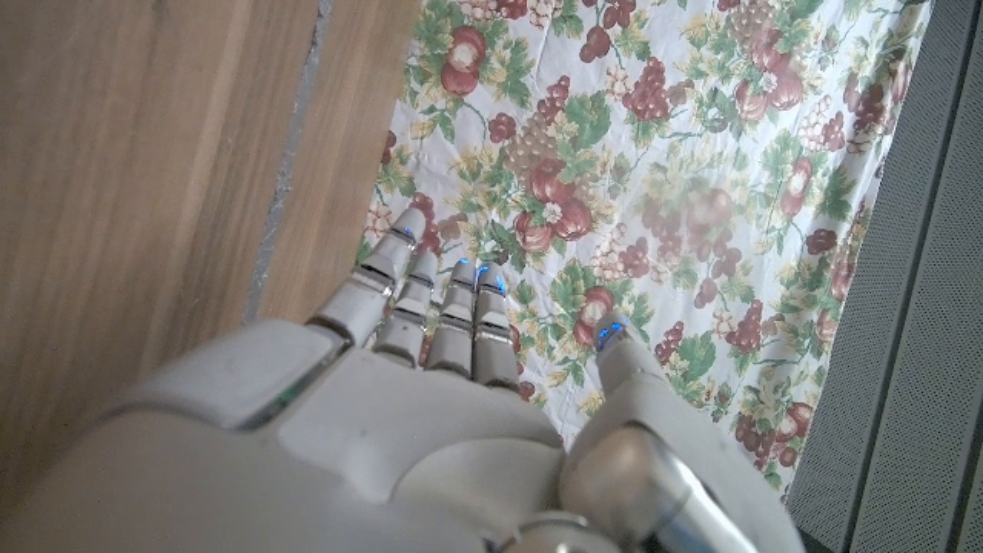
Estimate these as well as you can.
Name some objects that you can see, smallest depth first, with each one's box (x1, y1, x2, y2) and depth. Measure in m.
- floral fabric cloth: [359, 0, 929, 493], 0.579 m
- gray perforated metal panel: [788, 0, 975, 550], 1.136 m

